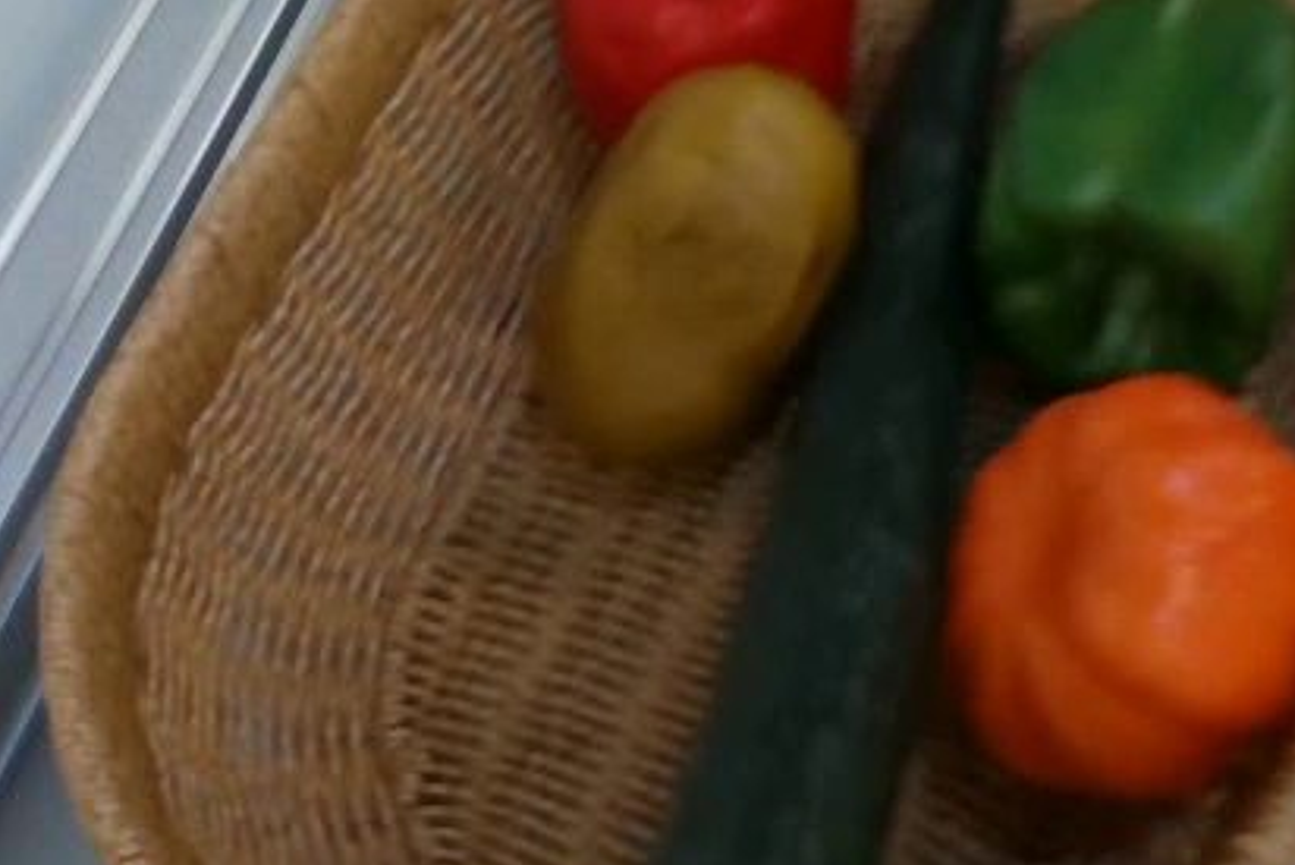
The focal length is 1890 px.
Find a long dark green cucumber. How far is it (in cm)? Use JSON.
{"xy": [768, 863], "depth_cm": 32.0}
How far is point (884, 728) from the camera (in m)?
0.348
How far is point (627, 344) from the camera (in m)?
0.411
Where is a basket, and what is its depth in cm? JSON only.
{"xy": [381, 649], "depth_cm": 43.8}
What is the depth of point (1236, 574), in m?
0.345
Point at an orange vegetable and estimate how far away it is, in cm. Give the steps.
Location: (1145, 586)
Edges: (1126, 793), (1160, 376)
Apparent size = √((1160 − 1126)² + (793 − 376)²) = 418 px
True size ≈ 8.1 cm
Distance = focal length × true size / apparent size = 1890 × 8.1 / 418 = 36.6 cm
